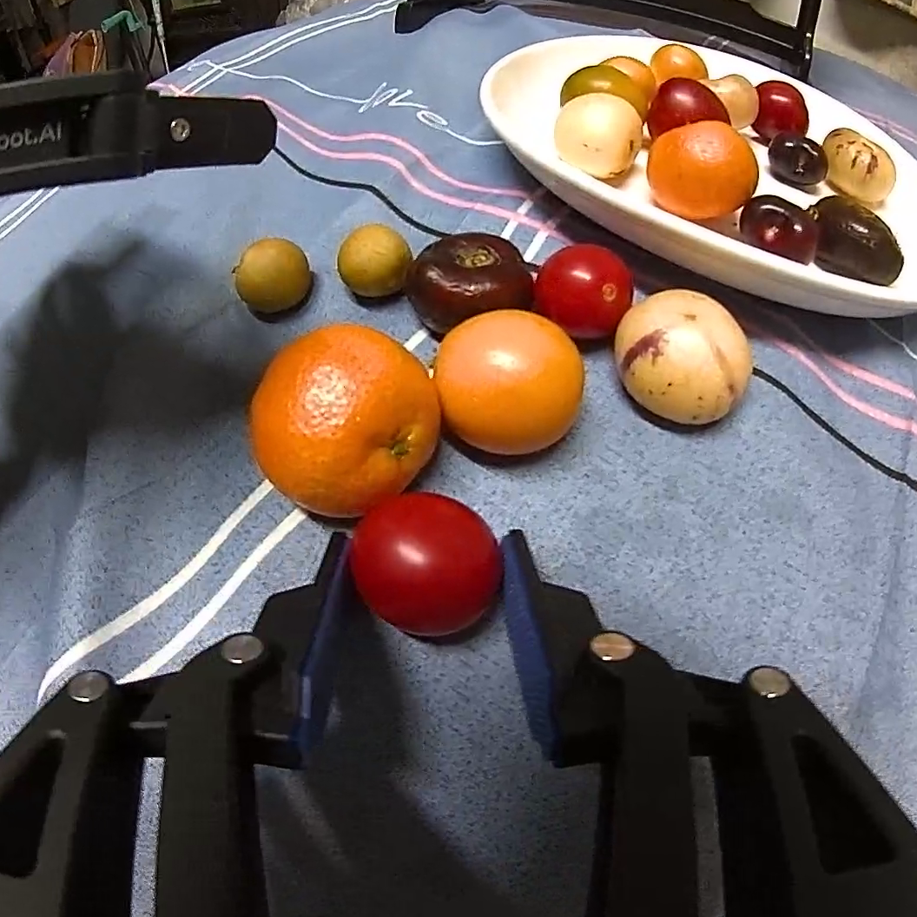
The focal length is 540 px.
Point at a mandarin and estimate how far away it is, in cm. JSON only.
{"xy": [346, 411], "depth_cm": 11.0}
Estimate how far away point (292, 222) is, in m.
0.209
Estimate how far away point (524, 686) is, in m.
0.084
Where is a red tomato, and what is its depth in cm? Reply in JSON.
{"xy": [424, 559], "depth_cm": 10.3}
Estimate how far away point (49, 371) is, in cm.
17.5
